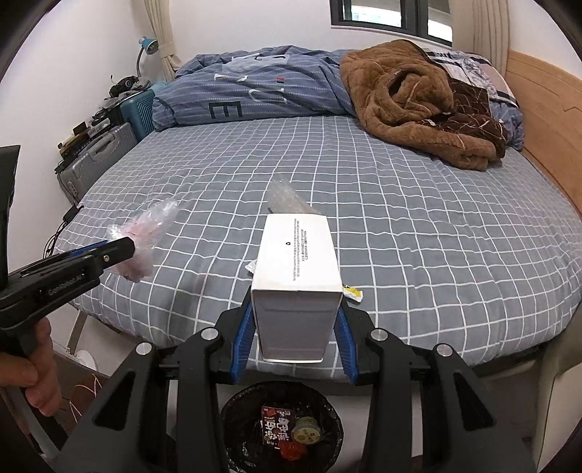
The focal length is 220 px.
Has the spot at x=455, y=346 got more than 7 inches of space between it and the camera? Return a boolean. true
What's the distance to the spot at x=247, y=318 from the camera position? 3.6 inches
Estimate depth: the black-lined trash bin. 18.5 inches
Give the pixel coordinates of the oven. The camera can't see the oven from here.
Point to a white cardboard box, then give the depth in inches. x=297, y=262, 4.2 inches
